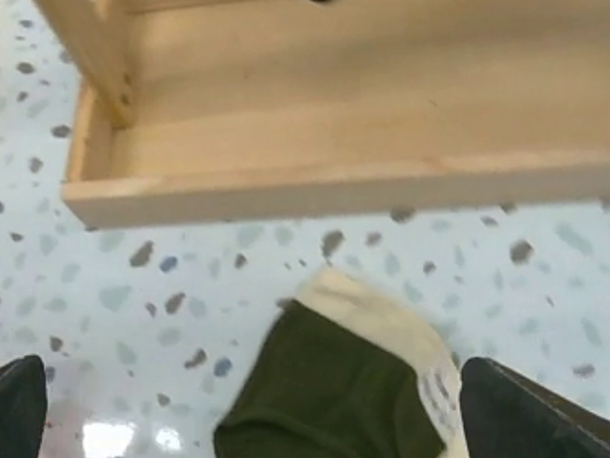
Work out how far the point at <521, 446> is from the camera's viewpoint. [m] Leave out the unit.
0.115
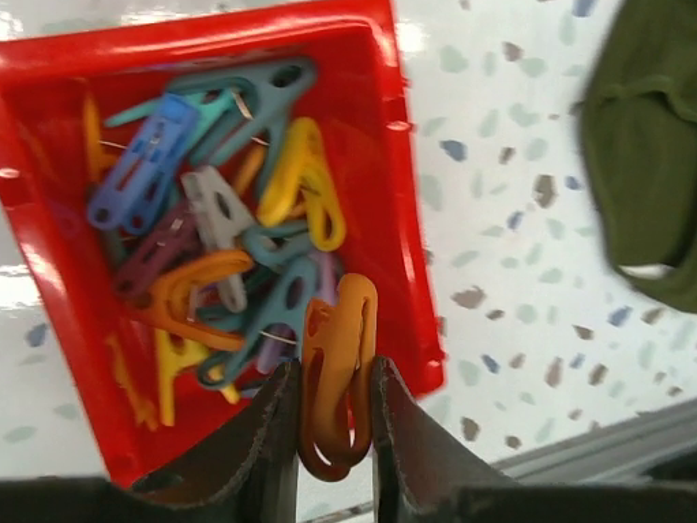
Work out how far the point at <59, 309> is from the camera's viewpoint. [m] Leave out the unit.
0.152
